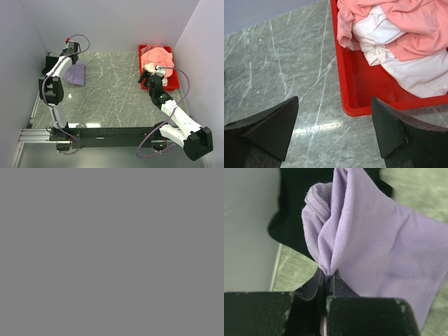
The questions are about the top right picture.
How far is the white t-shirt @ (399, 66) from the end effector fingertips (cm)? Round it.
22 centimetres
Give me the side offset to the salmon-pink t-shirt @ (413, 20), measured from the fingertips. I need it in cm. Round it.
right: 16 centimetres
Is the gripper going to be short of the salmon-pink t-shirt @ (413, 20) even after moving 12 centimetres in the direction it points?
yes
